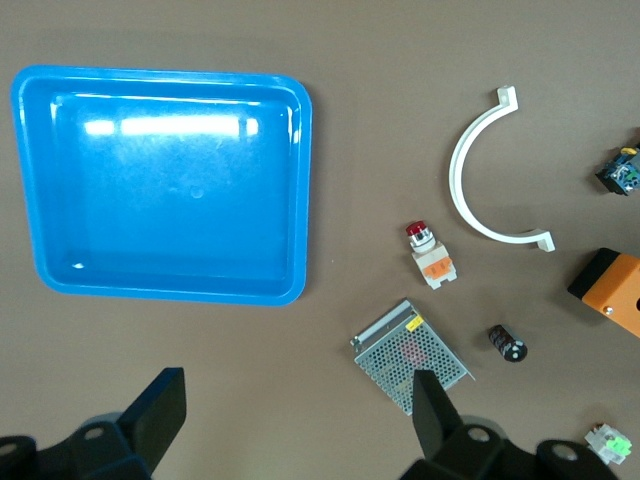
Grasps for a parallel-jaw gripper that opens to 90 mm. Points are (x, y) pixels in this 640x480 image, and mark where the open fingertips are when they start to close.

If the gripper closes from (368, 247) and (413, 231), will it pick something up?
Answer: No

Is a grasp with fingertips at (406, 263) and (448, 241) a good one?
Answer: Yes

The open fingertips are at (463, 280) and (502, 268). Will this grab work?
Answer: No

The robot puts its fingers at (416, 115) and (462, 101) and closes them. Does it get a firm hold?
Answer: No

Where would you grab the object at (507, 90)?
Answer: [[442, 199], [467, 190]]

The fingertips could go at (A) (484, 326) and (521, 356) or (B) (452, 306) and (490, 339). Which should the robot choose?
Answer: A

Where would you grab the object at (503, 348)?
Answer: [[488, 351], [520, 327]]

